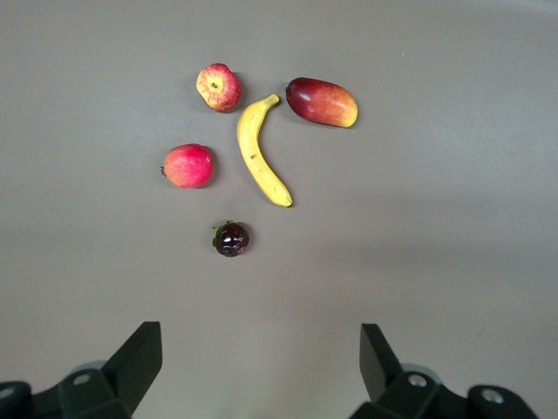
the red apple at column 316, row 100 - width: 2.5 in.
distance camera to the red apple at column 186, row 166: 21.3 in.
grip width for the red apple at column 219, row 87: 2.8 in.
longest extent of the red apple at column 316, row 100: 4.5 in.
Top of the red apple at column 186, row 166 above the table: 2.8 in.
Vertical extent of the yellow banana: 1.6 in.
